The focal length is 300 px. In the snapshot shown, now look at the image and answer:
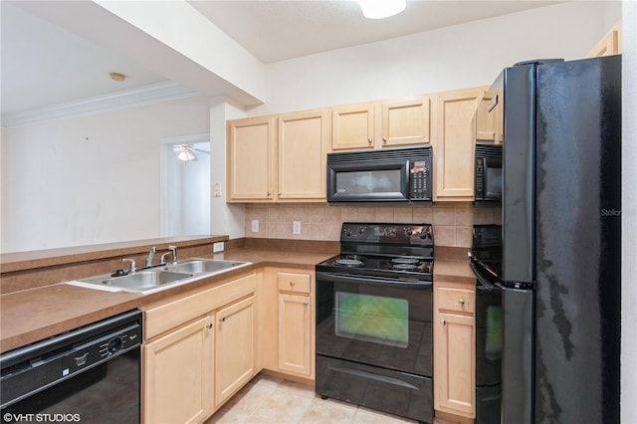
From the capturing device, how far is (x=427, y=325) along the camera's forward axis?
5.72 feet

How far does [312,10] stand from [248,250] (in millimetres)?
1984

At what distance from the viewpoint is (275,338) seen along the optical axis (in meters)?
2.15

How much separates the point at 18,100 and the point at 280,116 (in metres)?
3.81

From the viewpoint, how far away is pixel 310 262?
215 cm

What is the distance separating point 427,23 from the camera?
2227 millimetres

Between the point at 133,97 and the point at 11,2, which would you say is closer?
the point at 11,2

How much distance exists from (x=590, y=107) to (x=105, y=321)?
6.45 ft

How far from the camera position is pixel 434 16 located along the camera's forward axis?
84.4 inches

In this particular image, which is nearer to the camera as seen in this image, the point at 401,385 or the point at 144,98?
the point at 401,385

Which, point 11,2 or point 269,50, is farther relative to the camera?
point 269,50

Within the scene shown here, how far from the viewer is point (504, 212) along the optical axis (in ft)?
3.83

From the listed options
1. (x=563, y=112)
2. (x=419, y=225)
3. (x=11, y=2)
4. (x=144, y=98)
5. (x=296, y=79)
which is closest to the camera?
(x=563, y=112)

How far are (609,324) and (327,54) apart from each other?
2.56 meters

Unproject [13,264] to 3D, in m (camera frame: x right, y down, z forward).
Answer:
(-1.35, 0.23, 1.32)

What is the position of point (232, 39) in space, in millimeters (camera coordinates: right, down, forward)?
(-698, -1401, 2406)

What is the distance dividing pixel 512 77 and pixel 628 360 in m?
1.05

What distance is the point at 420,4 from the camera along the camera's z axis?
202 centimetres

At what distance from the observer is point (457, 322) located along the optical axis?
5.58ft

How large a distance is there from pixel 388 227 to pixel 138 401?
1.85 m

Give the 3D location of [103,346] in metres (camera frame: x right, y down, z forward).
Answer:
(-0.82, 0.51, 1.13)

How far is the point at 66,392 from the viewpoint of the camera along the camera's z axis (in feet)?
3.36

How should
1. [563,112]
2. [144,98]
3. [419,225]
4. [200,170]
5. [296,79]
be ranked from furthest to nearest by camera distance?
[200,170] → [144,98] → [296,79] → [419,225] → [563,112]
